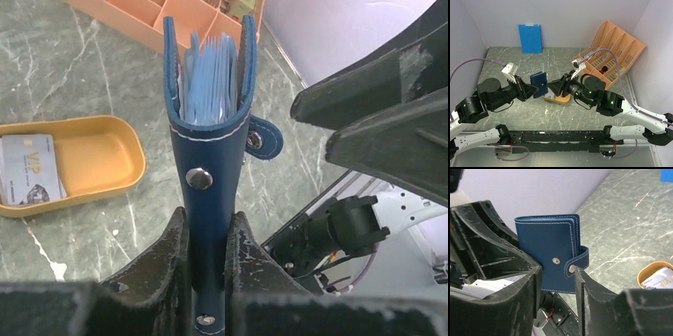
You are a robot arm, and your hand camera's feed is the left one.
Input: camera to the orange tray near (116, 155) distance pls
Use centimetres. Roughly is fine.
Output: about 53 centimetres
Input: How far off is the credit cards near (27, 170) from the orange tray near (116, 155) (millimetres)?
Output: about 120 millimetres
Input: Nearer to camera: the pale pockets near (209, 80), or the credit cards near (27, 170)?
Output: the pale pockets
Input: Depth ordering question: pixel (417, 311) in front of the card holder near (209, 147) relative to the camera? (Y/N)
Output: Y
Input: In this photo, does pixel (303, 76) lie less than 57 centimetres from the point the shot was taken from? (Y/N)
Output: N
